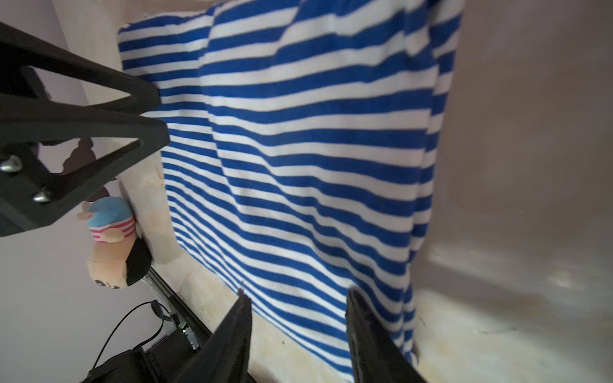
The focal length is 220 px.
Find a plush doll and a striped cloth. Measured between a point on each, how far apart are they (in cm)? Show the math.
Plush doll: pixel (120, 261), depth ≈ 41.6 cm
Striped cloth: pixel (303, 89), depth ≈ 8.0 cm
Gap in the image plane ≈ 38.9 cm
Depth gap = 41.6 - 8.0 = 33.6 cm
Total distance = sqrt(gap in the image plane^2 + depth gap^2) = sqrt(38.9^2 + 33.6^2) = 51.4 cm
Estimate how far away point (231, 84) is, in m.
0.10
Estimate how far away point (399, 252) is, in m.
0.07
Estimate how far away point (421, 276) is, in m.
0.10
